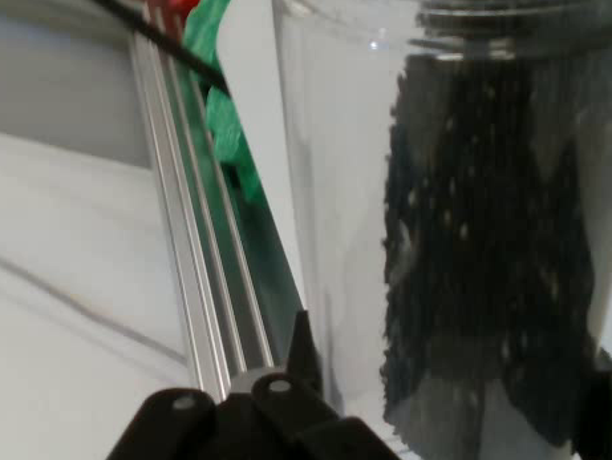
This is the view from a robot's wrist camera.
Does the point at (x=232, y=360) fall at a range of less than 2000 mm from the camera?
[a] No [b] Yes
[b]
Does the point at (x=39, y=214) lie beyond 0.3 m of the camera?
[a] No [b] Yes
[b]
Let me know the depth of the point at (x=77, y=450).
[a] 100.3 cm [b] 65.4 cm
[b]
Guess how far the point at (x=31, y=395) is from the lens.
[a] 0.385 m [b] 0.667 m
[b]
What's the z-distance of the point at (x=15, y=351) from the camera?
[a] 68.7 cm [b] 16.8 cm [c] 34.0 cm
[a]
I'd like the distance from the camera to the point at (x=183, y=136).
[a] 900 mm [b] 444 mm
[a]
